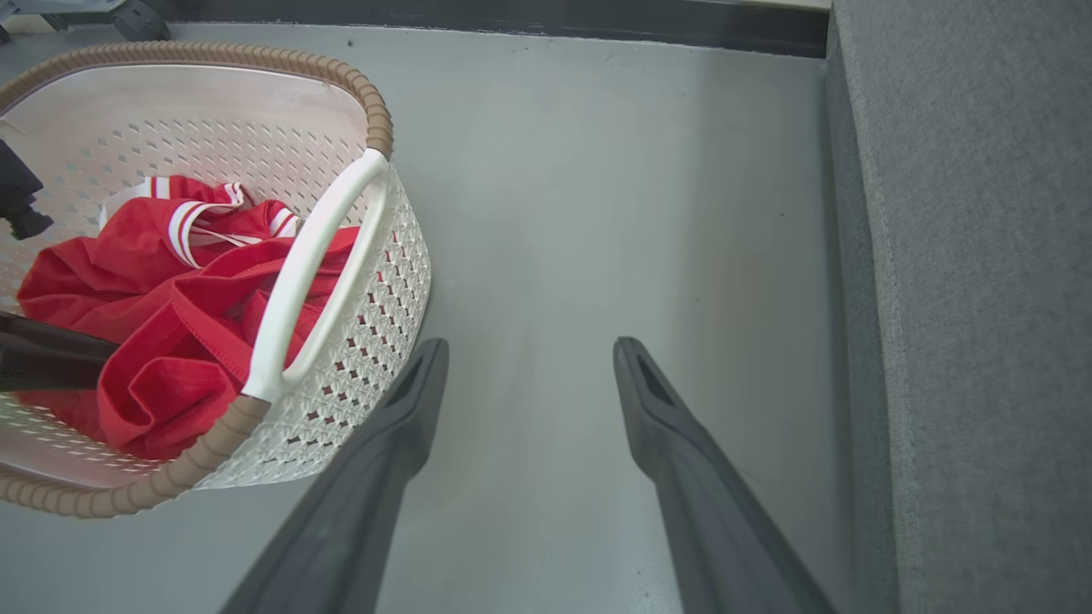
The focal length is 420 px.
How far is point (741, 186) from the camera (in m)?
0.333
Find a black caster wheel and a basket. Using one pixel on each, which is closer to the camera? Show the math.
Black caster wheel: at (138, 22), depth ≈ 46.6 cm
Basket: at (259, 116), depth ≈ 25.9 cm
Compare the depths: 25.9 < 46.6
Answer: basket
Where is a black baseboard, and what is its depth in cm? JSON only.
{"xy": [734, 26], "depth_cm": 37.7}
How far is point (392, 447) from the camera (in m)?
0.076
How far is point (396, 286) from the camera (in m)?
0.231
